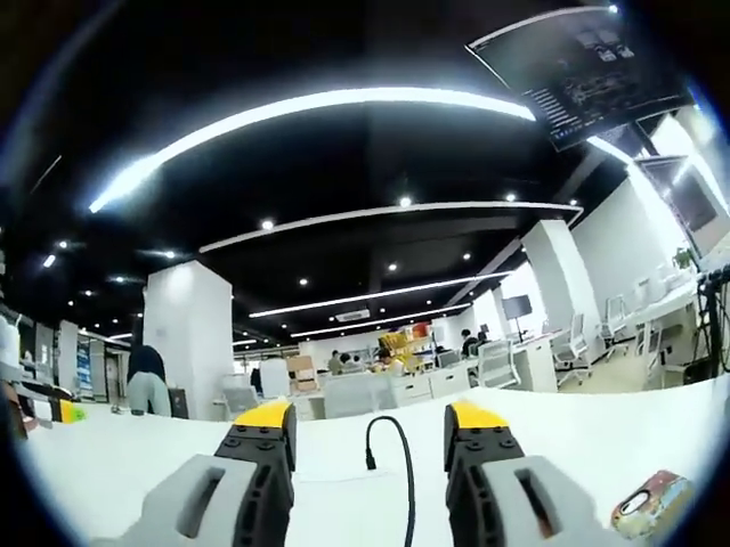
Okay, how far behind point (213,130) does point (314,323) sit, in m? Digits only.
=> 4.17
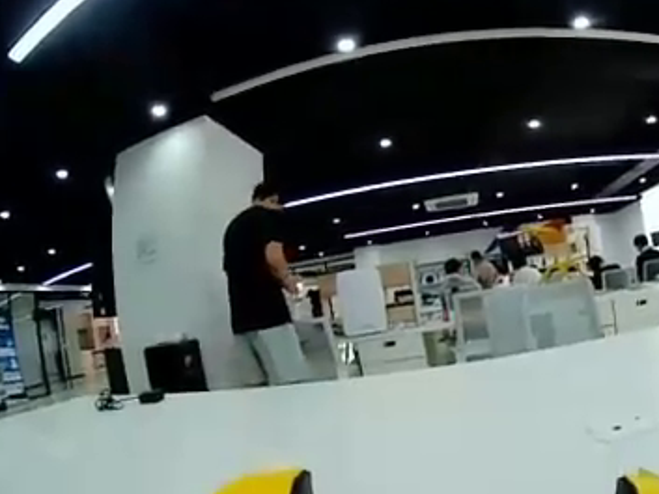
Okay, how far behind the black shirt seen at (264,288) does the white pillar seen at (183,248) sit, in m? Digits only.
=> 0.47
